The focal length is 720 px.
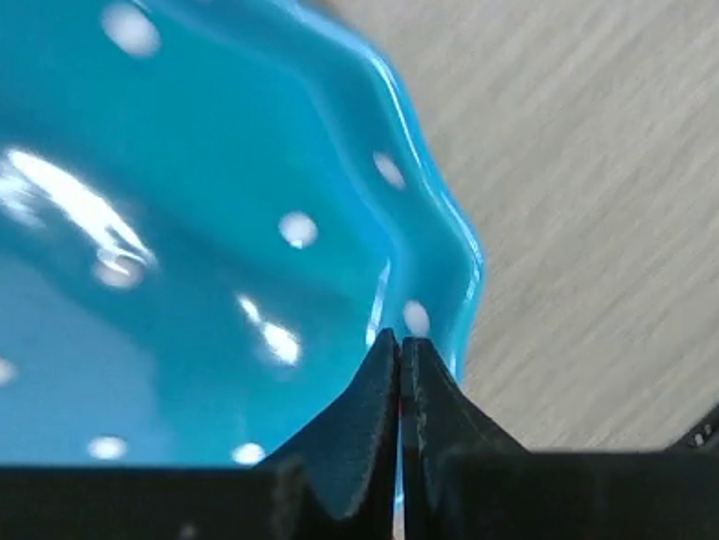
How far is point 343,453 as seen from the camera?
86mm

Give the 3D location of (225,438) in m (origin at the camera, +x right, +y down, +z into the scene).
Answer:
(-0.033, 0.041, 0.181)

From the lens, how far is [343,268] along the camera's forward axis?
0.540 feet

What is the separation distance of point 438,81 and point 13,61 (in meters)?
0.08

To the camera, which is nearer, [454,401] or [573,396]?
[454,401]

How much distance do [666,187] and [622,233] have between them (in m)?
0.02

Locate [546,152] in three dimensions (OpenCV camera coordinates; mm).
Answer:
(45, -28, 171)

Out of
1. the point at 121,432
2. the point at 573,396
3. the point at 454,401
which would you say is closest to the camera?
the point at 454,401

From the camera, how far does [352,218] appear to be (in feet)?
0.52

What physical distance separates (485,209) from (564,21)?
0.155ft

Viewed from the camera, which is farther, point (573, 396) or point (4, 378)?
point (573, 396)

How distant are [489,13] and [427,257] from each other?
55 mm

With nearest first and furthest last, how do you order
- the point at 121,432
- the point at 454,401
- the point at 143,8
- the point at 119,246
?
1. the point at 454,401
2. the point at 143,8
3. the point at 119,246
4. the point at 121,432

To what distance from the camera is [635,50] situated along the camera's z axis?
6.39 inches

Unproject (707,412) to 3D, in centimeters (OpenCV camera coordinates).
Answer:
(12.1, 5.0, 24.0)

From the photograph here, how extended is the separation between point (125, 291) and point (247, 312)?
0.03 m

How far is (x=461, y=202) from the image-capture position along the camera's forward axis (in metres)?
0.17

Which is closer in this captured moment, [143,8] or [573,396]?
[143,8]

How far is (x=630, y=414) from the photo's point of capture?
9.02 inches

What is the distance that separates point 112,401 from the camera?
0.551 feet

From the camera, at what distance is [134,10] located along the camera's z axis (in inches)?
5.12

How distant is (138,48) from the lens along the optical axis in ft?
0.44
